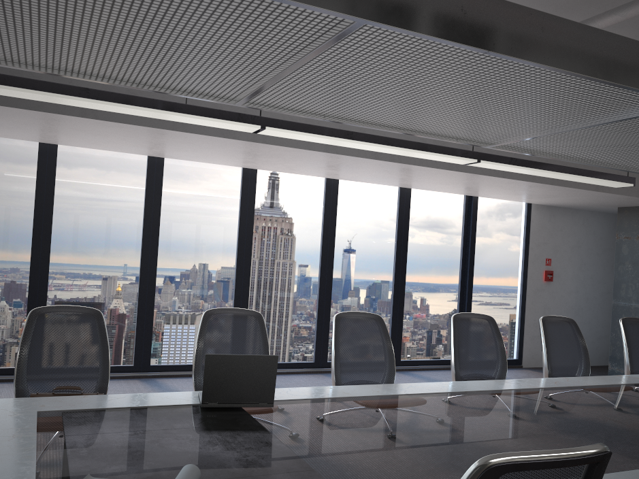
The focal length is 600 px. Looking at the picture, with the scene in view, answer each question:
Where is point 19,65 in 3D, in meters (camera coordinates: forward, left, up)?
(2.69, 1.33, 0.77)

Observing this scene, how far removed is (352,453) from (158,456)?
2.52 feet

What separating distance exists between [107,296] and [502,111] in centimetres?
528

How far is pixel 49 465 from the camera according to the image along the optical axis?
214 cm

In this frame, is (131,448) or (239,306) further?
(239,306)

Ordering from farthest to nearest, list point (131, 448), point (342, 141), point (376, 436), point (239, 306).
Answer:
point (239, 306)
point (342, 141)
point (376, 436)
point (131, 448)

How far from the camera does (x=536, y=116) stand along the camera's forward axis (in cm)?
303

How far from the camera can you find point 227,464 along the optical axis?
2255mm

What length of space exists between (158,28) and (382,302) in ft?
21.7

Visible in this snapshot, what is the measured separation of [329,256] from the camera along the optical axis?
8.02 metres

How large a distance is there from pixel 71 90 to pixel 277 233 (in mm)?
4053

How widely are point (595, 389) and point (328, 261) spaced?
4333 mm

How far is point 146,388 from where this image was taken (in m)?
6.48

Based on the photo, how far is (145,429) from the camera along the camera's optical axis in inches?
103

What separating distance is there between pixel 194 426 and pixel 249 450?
390 mm

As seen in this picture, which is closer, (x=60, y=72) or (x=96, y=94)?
(x=60, y=72)

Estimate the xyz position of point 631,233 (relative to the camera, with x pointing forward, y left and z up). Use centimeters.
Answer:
(872, -452, 9)

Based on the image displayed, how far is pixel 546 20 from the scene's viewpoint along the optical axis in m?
2.20

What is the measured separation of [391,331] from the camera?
8.43m

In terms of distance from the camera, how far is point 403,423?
2.97 metres

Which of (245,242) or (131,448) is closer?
(131,448)

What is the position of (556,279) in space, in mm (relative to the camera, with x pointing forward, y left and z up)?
(9614, -3783, -647)

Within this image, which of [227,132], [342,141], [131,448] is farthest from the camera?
[227,132]
